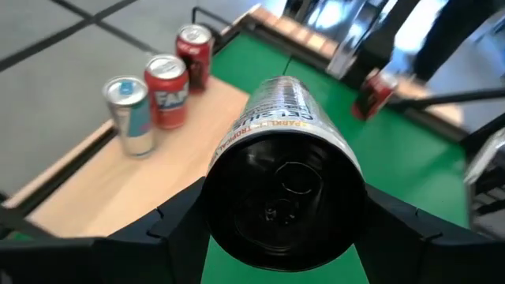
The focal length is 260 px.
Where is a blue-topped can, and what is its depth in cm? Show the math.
Location: (125, 89)
Edges: (114, 122), (149, 110)
Size in the image = √((149 − 114)² + (122 − 110)²) = 37 px
True size ≈ 5.0 cm
Depth = focal length × true size ÷ size in the image = 260 × 5.0 ÷ 37 = 35.1 cm
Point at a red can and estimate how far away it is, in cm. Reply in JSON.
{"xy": [166, 73], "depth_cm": 38.1}
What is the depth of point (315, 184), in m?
0.085
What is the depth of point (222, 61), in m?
0.691
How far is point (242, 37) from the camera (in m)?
0.784
